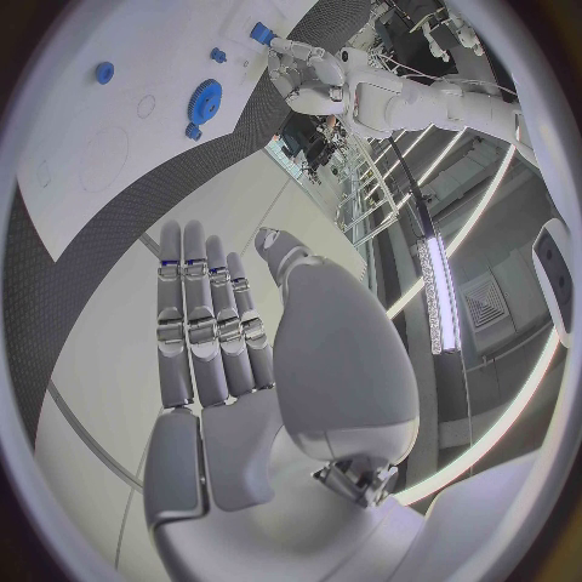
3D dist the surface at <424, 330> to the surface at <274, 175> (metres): 2.54
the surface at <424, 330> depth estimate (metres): 1.85
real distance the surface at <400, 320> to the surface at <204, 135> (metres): 2.85
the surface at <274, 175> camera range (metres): 1.27
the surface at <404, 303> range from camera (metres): 1.39
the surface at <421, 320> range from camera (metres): 1.95
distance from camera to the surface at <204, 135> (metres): 0.23
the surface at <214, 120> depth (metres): 0.22
